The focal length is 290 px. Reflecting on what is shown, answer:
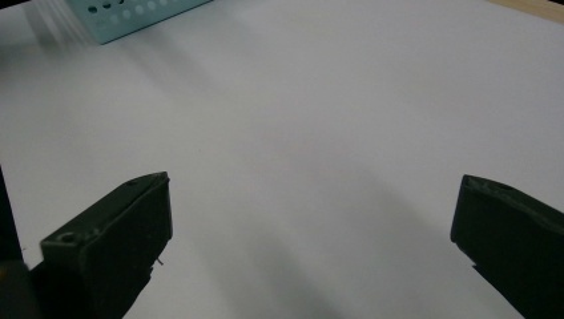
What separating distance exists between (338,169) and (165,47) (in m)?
0.247

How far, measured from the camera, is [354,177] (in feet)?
0.667

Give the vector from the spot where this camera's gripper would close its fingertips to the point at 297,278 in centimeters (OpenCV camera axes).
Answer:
(0.0, 6.2, 5.3)

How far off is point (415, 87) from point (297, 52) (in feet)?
0.395

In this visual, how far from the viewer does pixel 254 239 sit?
18.1cm

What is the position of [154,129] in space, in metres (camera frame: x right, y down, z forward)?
(-0.108, -0.026, 0.247)

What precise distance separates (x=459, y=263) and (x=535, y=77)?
19.9 cm

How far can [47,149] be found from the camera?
24.3 centimetres

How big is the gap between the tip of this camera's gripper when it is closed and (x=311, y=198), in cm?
8.6

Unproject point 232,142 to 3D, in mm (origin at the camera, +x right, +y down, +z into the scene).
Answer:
(-39, -13, 231)

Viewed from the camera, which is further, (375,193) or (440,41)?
(440,41)

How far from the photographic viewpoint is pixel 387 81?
262 millimetres

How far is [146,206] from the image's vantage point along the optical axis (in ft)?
0.248

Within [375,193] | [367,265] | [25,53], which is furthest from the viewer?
[25,53]

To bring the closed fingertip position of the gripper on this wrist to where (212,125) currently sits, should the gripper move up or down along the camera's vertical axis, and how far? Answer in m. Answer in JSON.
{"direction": "up", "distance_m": 0.035}

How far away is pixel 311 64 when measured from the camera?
28.4 cm

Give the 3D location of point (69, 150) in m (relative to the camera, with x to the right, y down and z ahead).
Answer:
(-0.177, -0.007, 0.240)

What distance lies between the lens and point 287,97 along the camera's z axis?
0.258m

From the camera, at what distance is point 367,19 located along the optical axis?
1.083ft

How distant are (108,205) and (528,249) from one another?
0.322 ft

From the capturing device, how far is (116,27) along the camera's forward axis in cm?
33.1

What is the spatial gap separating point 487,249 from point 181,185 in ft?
0.607

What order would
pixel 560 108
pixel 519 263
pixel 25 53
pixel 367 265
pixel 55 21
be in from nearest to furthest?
pixel 519 263, pixel 367 265, pixel 560 108, pixel 25 53, pixel 55 21

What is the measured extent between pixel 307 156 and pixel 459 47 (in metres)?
0.203

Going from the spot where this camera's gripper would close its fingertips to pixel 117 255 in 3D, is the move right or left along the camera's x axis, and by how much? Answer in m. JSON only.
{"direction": "left", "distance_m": 0.045}

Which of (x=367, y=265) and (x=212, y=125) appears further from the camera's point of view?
(x=212, y=125)

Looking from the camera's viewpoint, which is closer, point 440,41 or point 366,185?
point 366,185
